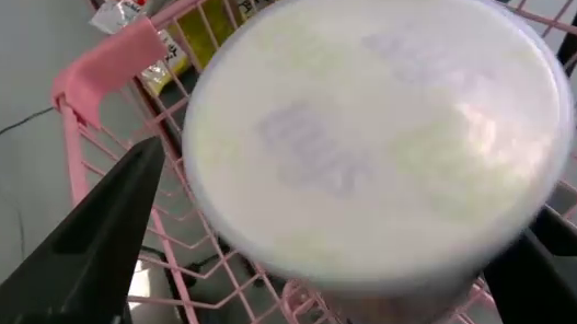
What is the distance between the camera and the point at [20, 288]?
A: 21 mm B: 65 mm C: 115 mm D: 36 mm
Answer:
B
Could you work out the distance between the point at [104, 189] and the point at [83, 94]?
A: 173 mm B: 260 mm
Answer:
A
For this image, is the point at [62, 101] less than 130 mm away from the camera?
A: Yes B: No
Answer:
B
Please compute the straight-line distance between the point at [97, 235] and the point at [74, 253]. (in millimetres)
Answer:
6 mm
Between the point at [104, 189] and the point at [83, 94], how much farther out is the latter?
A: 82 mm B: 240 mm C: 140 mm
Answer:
C
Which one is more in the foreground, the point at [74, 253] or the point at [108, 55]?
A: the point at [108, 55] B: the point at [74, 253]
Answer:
B
